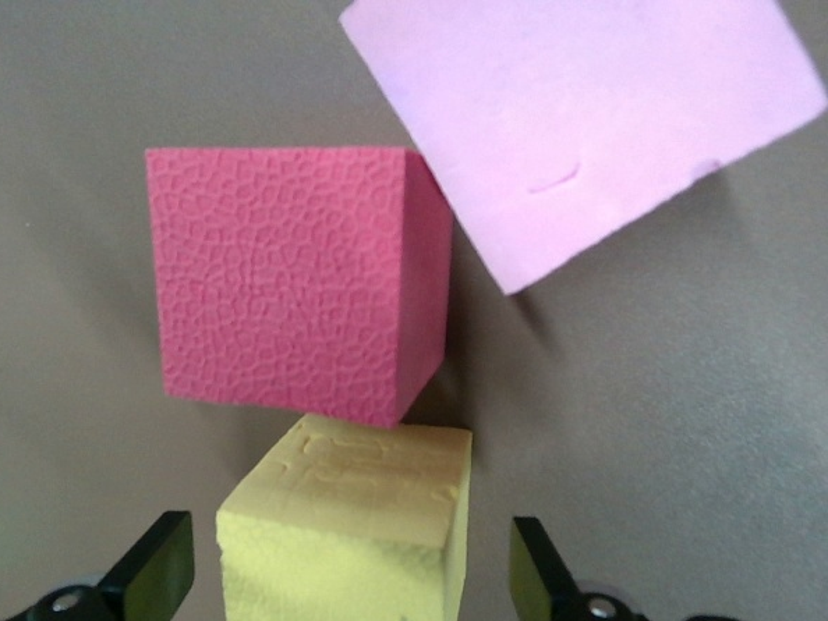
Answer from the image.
How far do the arm's fingertips sit from the dark red cube at (292,287)? [mm] -> 88 mm
